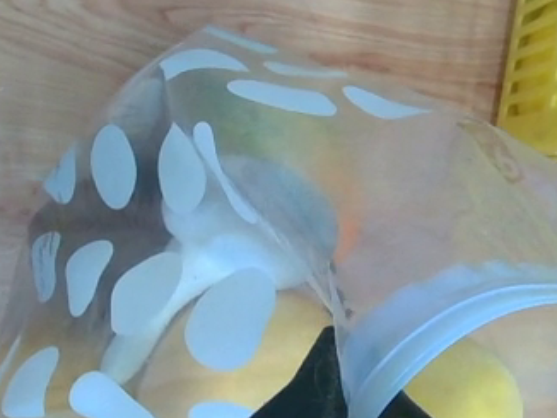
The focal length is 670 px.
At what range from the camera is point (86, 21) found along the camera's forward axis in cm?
34.2

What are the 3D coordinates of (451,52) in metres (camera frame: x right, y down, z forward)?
(0.106, -0.096, 0.408)

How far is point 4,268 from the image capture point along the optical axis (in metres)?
0.32

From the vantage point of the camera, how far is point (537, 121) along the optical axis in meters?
0.36

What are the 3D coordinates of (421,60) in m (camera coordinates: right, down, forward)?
(0.086, -0.088, 0.401)

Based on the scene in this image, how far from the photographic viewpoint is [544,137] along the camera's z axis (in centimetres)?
35.6

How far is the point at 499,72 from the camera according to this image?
1.374 ft

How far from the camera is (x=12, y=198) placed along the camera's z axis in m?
0.33

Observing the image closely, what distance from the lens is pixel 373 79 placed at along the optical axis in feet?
1.28

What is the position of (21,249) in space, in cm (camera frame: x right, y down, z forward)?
(-12.0, 2.0, 32.7)

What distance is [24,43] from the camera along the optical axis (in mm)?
333

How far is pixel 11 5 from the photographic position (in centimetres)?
33.2
